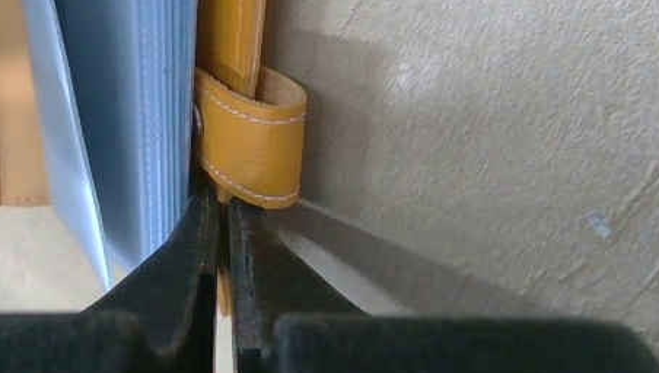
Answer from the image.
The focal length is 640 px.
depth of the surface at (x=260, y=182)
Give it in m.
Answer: 0.123 metres
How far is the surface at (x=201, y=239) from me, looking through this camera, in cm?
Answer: 10.8 centimetres
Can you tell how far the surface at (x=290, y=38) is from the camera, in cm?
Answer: 13.4 centimetres
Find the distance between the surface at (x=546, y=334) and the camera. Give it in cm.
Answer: 3.6 centimetres
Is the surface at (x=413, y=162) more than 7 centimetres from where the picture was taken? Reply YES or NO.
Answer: YES
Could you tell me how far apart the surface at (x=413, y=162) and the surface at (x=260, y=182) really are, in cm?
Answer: 3.0 centimetres
